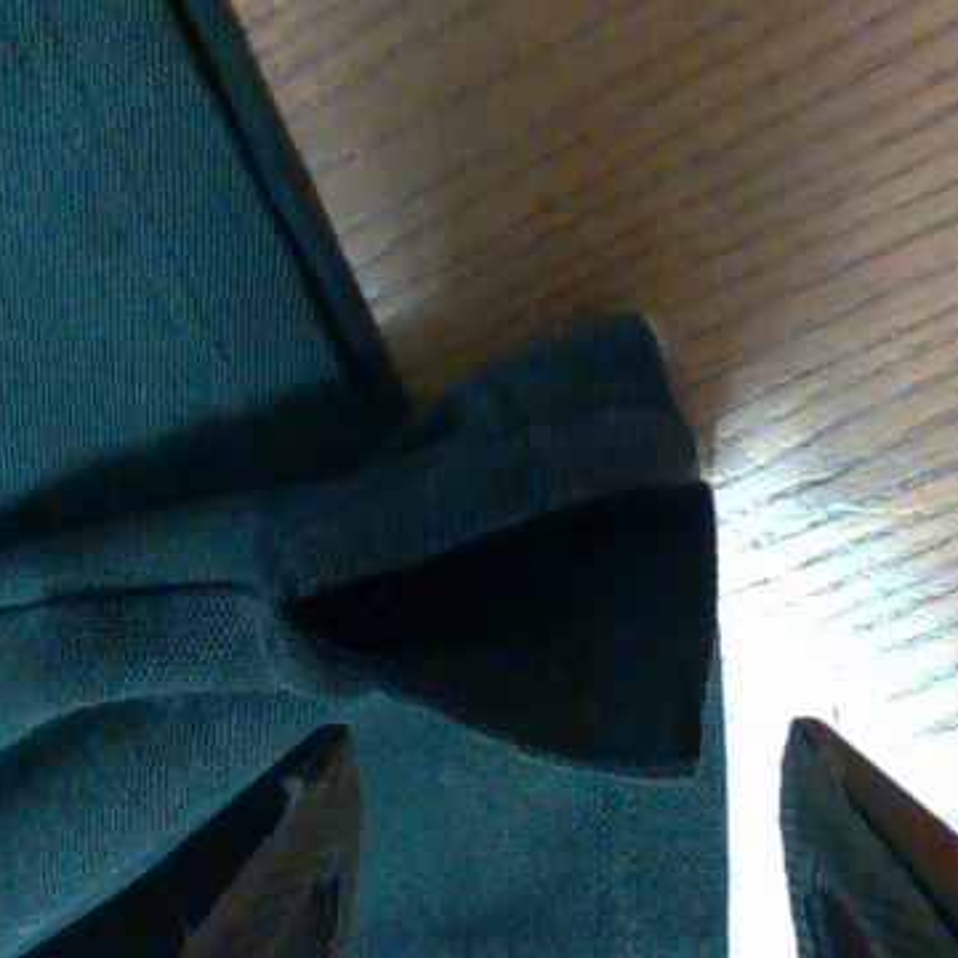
How would the gripper need to translate, in its own coordinates, for its tips to touch the dark cloth near x=121, y=554?
left 6.1cm; up 1.2cm; forward 3.1cm

